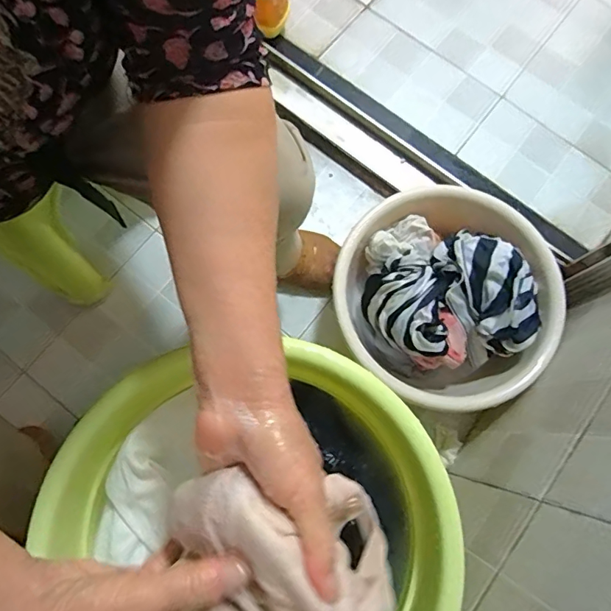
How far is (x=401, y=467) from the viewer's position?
18.51 inches

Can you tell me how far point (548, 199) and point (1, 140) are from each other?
0.783 meters

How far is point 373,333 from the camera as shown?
29.20 inches

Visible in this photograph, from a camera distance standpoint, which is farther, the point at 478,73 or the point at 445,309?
the point at 478,73

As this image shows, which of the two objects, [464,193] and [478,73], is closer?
[464,193]

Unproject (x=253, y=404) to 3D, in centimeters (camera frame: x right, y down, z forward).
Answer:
(-3.1, 5.8, 28.4)

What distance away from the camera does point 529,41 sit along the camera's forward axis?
35.01 inches

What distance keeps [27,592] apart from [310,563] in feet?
0.497

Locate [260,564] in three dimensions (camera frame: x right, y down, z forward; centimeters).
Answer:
(-2.5, 14.4, 26.8)

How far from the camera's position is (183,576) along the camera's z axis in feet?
0.857

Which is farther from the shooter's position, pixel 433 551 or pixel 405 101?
pixel 405 101

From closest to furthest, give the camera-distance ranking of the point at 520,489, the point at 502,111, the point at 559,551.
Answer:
1. the point at 559,551
2. the point at 520,489
3. the point at 502,111

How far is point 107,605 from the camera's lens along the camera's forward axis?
9.82 inches

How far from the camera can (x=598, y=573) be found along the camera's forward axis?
328 millimetres

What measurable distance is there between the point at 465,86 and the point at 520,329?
0.472 m

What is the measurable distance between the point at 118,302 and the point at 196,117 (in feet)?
1.858

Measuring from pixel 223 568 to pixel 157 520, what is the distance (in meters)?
0.241

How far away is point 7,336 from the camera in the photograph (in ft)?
2.497

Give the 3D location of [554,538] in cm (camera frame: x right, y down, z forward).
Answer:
(20.0, 18.7, 38.8)

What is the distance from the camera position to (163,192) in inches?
12.04

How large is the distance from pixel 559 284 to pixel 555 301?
0.079 feet

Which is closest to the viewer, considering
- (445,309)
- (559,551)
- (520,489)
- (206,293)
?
(206,293)

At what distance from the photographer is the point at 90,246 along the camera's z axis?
30.27 inches
